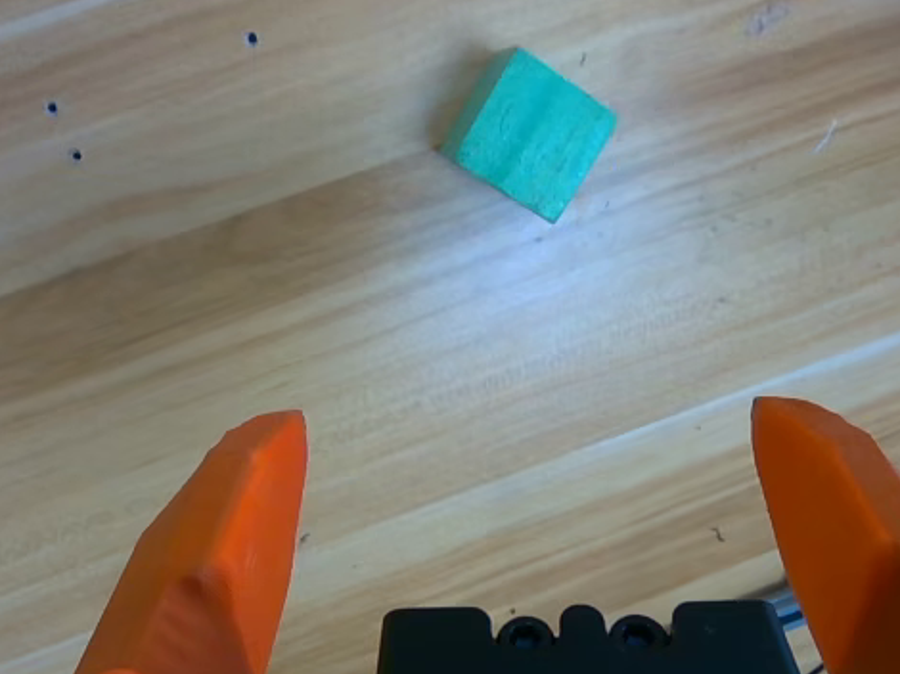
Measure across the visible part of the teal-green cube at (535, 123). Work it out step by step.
True size ~ 4.0 cm
Opposite edges: (494, 189), (564, 77)
Size in pixels = sqrt((564 - 494)**2 + (189 - 77)**2) = 132 px
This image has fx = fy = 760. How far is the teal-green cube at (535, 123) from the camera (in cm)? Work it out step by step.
Depth = focal length * true size / size in pixels = 760 * 4.0 / 132 = 23.0 cm
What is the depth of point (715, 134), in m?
0.290
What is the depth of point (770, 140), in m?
0.295
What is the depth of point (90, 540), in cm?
30.3
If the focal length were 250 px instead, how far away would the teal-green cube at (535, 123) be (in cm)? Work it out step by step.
Depth = focal length * true size / size in pixels = 250 * 4.0 / 132 = 7.6 cm
